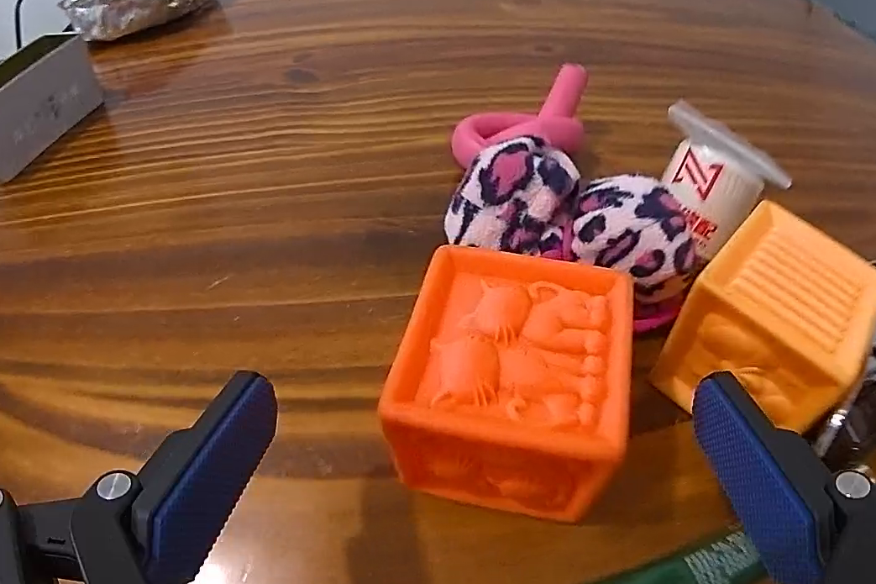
[request] how far away is the paler cube at (x=768, y=308) from the orange cube at (x=509, y=376)
[reply] 7.4 cm
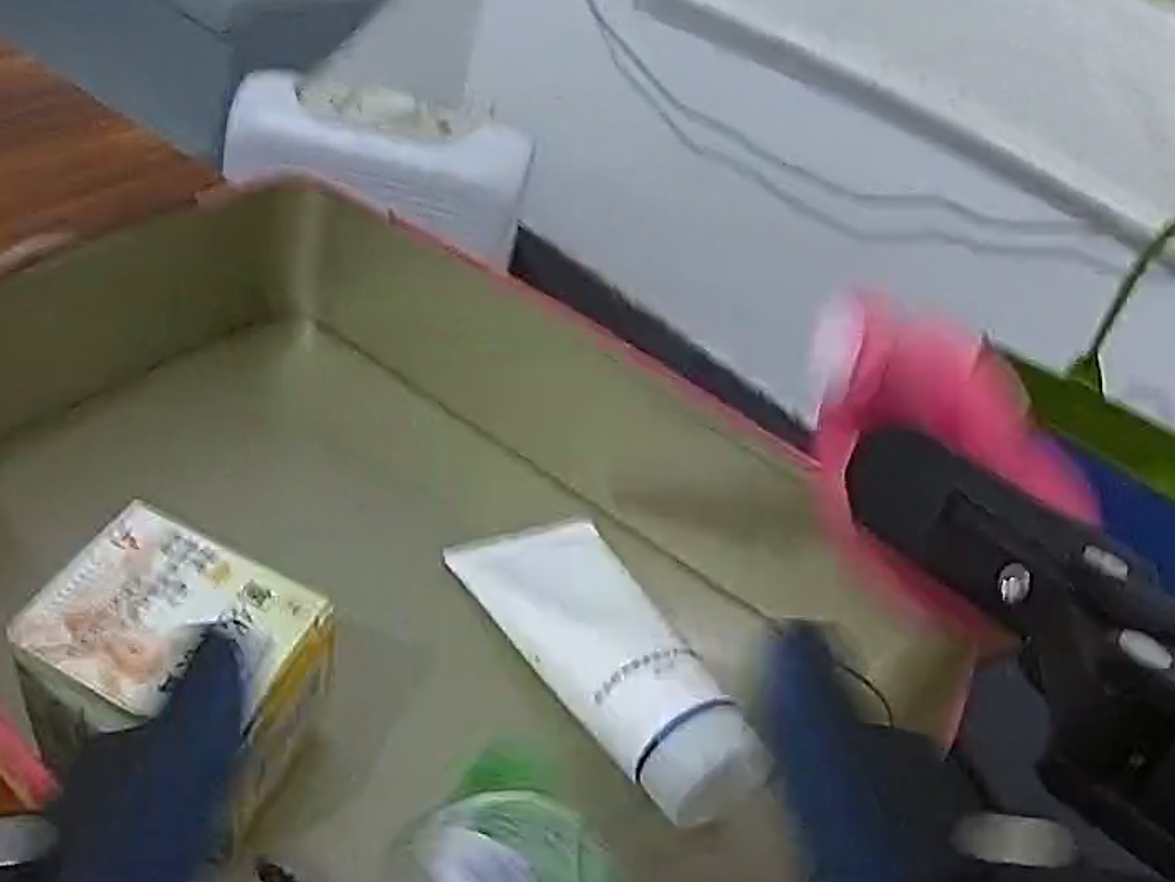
[request] how far away is the green cap at (x=512, y=771) from the small printed box at (x=166, y=619)
[reply] 8.4 cm
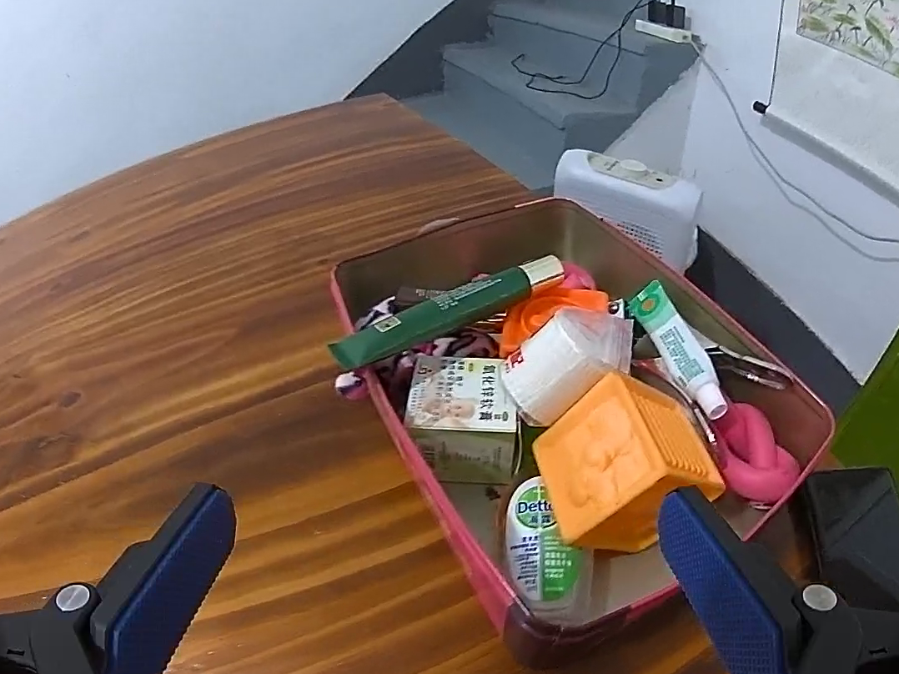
[request] how far away is the gold cap at (x=544, y=273) from the small cream box at (x=466, y=420)
[reply] 8.9 cm
